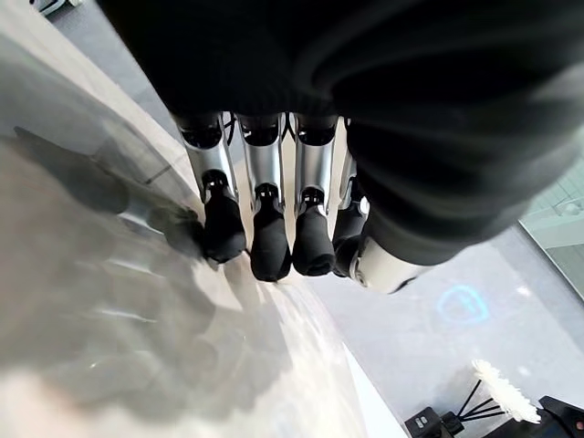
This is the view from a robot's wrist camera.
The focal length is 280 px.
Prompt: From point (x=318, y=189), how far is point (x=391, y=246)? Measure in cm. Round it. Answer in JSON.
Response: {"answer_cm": 6}

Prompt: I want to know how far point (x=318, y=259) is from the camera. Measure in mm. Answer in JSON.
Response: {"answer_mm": 119}

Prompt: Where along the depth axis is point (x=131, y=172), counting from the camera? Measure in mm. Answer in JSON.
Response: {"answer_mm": 103}

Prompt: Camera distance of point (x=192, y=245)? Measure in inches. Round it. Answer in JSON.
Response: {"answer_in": 4}

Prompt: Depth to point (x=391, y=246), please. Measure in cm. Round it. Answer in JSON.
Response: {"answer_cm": 9}

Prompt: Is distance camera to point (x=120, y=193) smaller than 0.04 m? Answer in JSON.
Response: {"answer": false}

